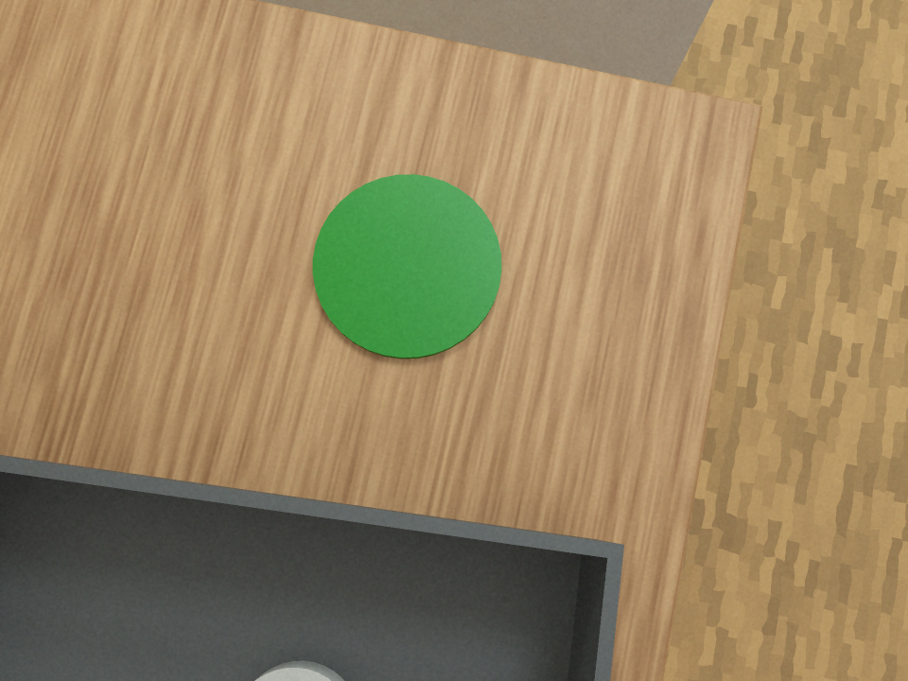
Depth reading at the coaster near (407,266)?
It's 45.5 centimetres away.
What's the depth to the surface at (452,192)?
It's about 46.2 centimetres away.
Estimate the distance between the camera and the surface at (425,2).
Depth: 87.5 centimetres.
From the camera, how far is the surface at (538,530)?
Approximately 43.7 centimetres.
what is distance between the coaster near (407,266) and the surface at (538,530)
Straight line: 14.1 centimetres.
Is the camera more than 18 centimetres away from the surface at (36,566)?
yep
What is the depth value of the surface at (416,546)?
Roughly 43.2 centimetres from the viewpoint.
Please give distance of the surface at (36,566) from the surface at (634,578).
Looks like 27.5 centimetres.
